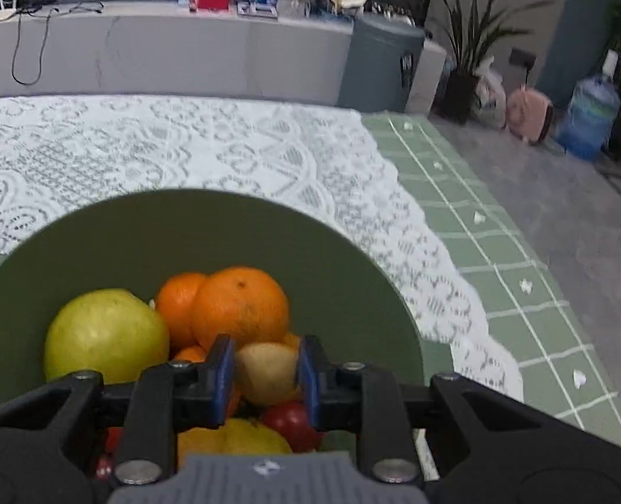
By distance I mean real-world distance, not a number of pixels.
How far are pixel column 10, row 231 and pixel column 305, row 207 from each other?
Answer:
Looks like 10.0 in.
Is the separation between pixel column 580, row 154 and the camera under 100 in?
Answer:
yes
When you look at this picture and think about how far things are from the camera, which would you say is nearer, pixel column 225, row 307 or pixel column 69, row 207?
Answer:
The closer one is pixel column 225, row 307.
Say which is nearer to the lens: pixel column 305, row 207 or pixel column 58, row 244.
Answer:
pixel column 58, row 244
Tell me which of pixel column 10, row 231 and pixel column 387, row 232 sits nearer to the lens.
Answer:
Pixel column 10, row 231 sits closer.
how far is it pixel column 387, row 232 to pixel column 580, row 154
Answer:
Looks like 82.6 in.
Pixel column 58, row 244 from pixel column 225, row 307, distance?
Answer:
It's about 3.7 in.
